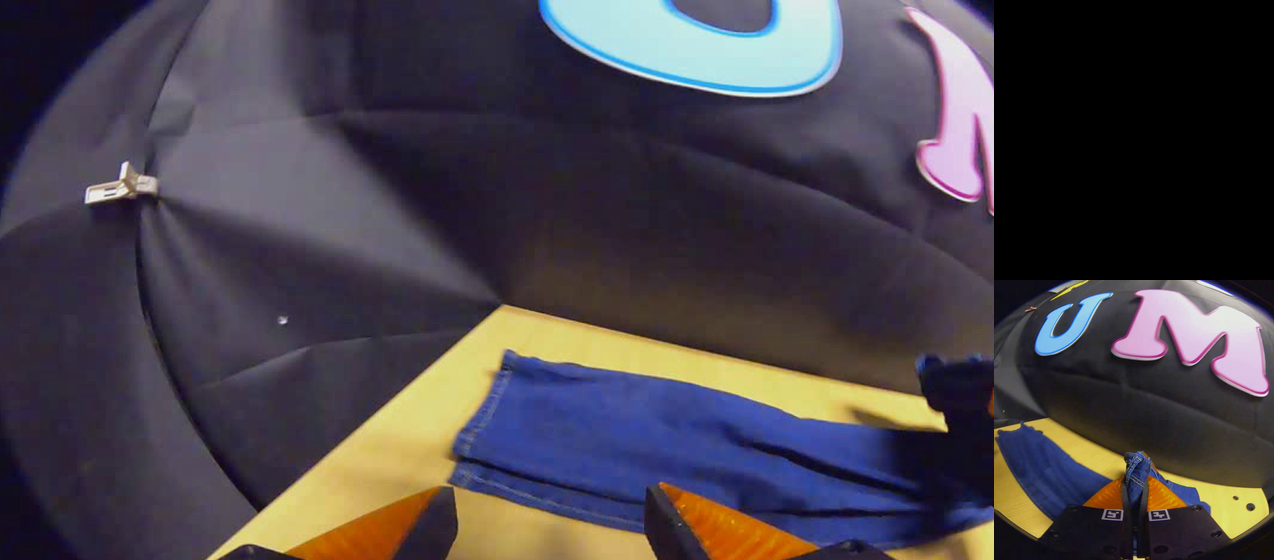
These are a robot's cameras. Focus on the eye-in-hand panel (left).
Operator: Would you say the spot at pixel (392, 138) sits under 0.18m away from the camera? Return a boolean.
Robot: False
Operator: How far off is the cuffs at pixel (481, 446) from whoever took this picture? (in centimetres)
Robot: 27.0cm
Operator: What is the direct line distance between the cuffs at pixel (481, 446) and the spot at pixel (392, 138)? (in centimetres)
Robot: 39.1cm
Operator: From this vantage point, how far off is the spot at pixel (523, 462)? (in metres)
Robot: 0.258m
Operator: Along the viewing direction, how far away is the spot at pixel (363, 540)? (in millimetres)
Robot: 89mm
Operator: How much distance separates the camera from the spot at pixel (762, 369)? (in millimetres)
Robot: 429mm
